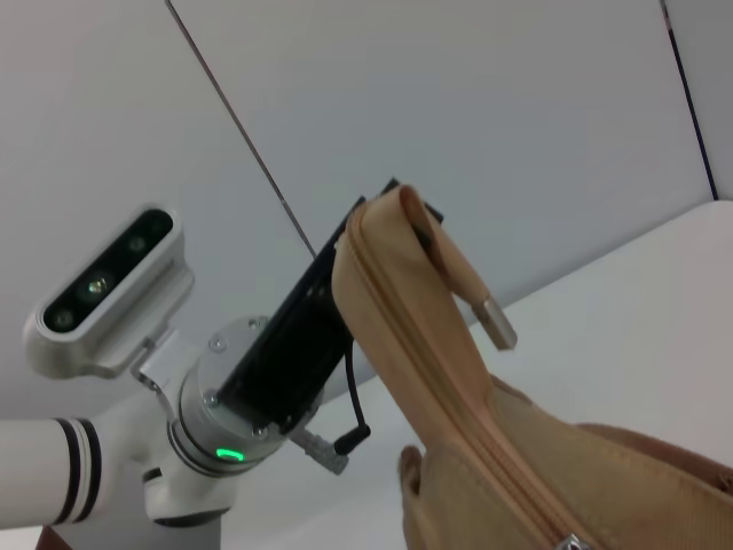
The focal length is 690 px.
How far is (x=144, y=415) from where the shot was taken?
366 millimetres

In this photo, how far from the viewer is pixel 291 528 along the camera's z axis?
61.1cm

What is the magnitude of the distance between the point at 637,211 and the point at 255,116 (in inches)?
15.66

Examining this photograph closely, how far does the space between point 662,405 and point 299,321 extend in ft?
1.236

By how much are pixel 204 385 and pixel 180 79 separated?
39.0 cm

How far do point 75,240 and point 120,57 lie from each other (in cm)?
17.1

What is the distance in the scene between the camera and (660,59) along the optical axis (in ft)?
2.155

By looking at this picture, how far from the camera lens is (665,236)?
0.706m

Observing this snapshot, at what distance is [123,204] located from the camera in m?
0.632

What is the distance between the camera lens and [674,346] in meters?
0.572

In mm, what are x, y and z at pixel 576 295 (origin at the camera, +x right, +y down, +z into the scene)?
(202, 19, 692)

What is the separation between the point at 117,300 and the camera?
0.287m

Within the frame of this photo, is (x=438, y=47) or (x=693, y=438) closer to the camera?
(x=693, y=438)

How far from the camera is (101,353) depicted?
0.966 ft

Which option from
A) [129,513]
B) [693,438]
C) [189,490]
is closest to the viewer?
[189,490]

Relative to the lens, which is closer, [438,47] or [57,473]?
[57,473]

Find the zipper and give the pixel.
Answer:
(459, 425)

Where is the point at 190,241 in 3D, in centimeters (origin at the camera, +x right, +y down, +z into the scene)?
(-17.3, -3.3, 65.6)
